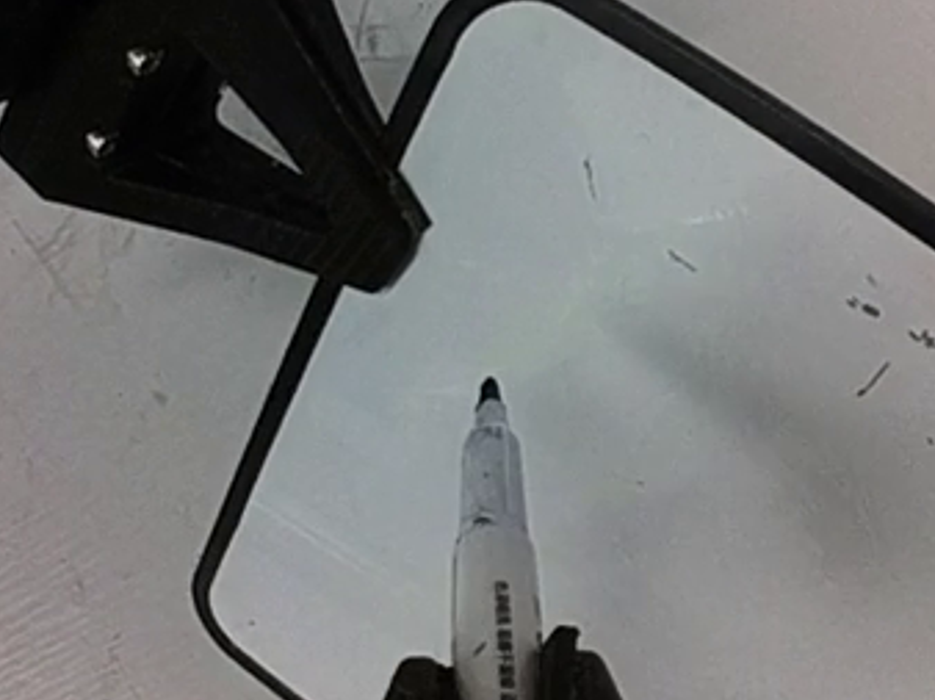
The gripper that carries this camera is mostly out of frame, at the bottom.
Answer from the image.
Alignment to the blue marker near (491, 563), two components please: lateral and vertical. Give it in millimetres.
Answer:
Left 3 mm, up 7 mm
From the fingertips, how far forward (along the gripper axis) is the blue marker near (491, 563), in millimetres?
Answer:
14 mm
